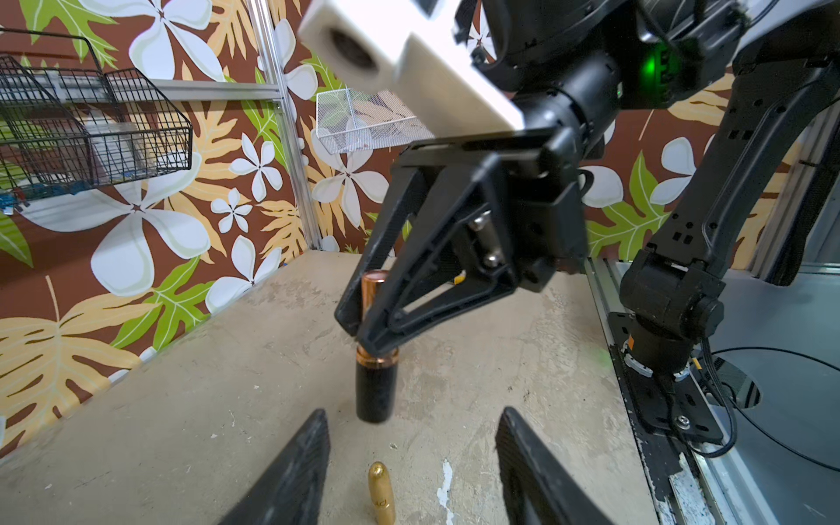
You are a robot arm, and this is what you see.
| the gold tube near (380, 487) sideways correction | Left 30 mm |
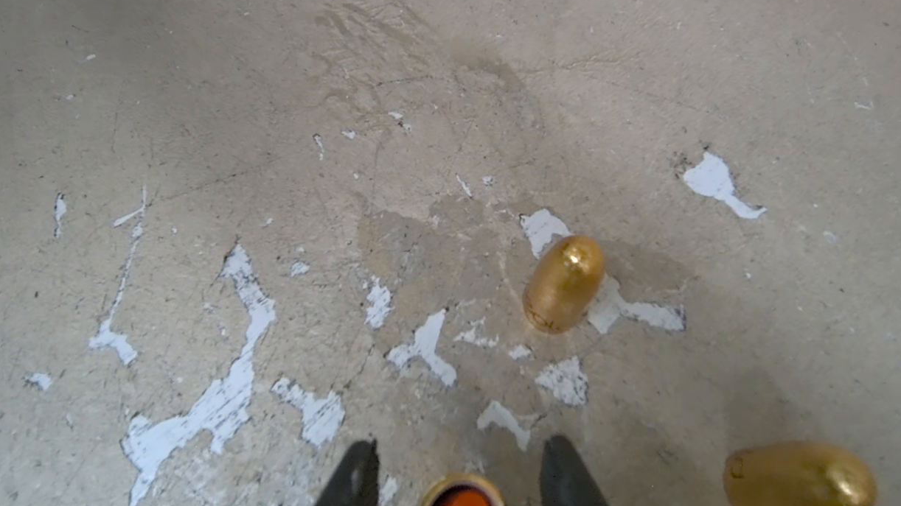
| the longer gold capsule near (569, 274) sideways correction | Right 30 mm |
